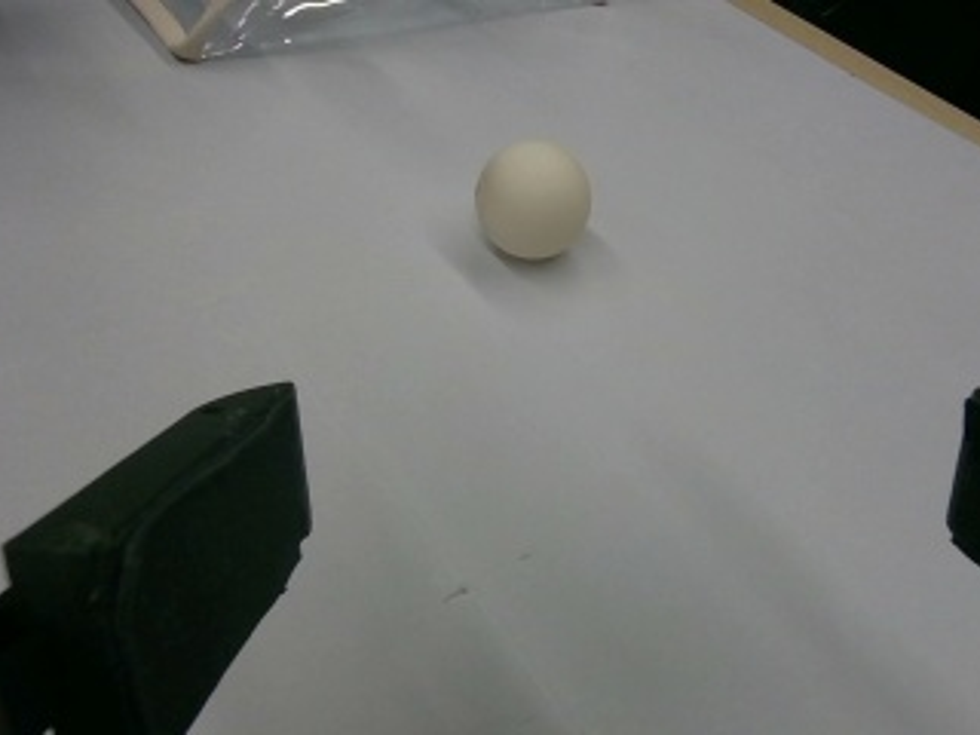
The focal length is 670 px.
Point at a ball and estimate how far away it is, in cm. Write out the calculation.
Location: (534, 197)
Edges: (532, 142), (532, 261)
Apparent span = 261 − 142 = 119 px
Physical span ≈ 3.8 cm
Depth = focal length × physical span / apparent span = 670 × 3.8 / 119 = 21.4 cm
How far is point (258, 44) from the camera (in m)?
0.30
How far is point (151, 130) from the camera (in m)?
0.25
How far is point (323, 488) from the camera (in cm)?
16.8
